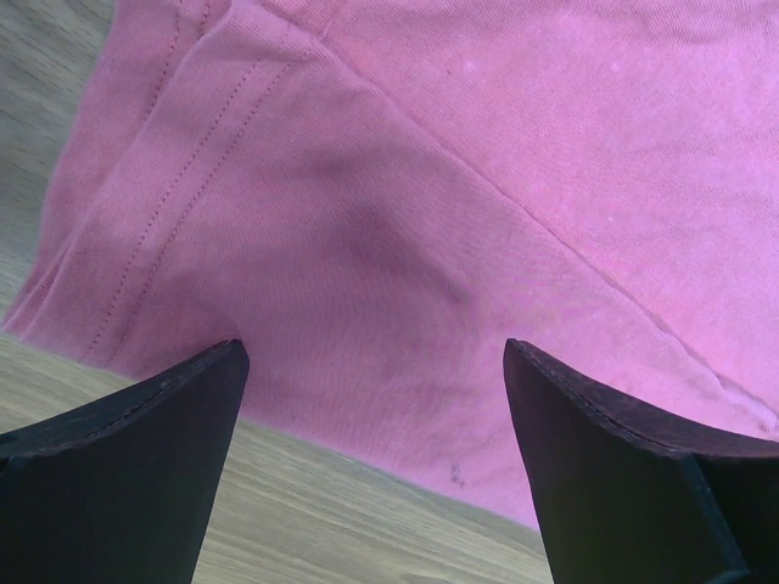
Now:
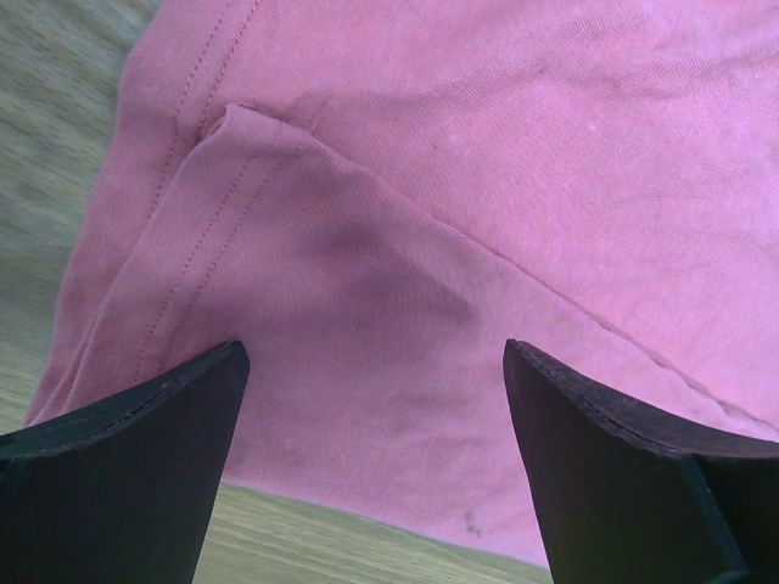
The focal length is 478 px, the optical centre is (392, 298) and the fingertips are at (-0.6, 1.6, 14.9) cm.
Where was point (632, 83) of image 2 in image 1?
[662, 21]
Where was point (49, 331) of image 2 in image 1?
[33, 229]
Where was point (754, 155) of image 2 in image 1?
out of view
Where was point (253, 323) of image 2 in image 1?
[248, 243]
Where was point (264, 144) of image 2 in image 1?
[270, 44]
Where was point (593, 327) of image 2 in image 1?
[597, 283]
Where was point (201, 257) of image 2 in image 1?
[197, 166]
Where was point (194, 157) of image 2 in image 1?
[195, 53]
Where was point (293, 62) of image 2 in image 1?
out of view
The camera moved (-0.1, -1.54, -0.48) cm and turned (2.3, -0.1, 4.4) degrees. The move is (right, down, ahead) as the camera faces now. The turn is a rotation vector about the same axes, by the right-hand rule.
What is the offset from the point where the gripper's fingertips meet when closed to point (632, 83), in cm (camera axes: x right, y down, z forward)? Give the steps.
Match in image 1: (662, 21)
Lens distortion: small
Without the rotation = (662, 21) rotated by (-2.3, 0.1, -4.4) degrees = (636, 27)
Parallax in y = 27 - 83 = -56 px
Pixels from centre = 27 - 298 = -271 px
Depth = (focal length * move down - pixels from centre * move ahead) / parallax = (478 * (-1.54) - (-271) * (-0.48)) / (-56) = (-736.12 - 130.08) / (-56) = -866.2 / (-56) = 15.5 cm
Right of the camera: about 7.9 cm
Down from the camera: about -7.1 cm
From the fingertips = (right, down, depth) - fingertips = (7.9, -7.1, 15.5) - (-0.6, 1.6, 14.9) = (8.5, -8.7, 0.6) cm
Between the fingers? no
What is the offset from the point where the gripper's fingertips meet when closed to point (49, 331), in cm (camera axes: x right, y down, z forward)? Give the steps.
Match in image 1: (33, 229)
Lens distortion: small
Without the rotation = (33, 229) rotated by (-2.3, 0.1, -4.4) degrees = (32, 276)
Parallax in y = 276 - 331 = -55 px
Pixels from centre = 276 - 298 = -22 px
Depth = (focal length * move down - pixels from centre * move ahead) / parallax = (478 * (-1.54) - (-22) * (-0.48)) / (-55) = (-736.12 - 10.56) / (-55) = -746.68 / (-55) = 13.6 cm
Right of the camera = (x - centre x) * depth / focal length = (49 - 392) * 13.6 / 478 = -9.8 cm
Down from the camera = (y - centre y) * depth / focal length = (331 - 298) * 13.6 / 478 = 0.9 cm
From the fingertips = (right, down, depth) - fingertips = (-9.8, 0.9, 13.6) - (-0.6, 1.6, 14.9) = (-9.2, -0.7, -1.3) cm
Between the fingers? no
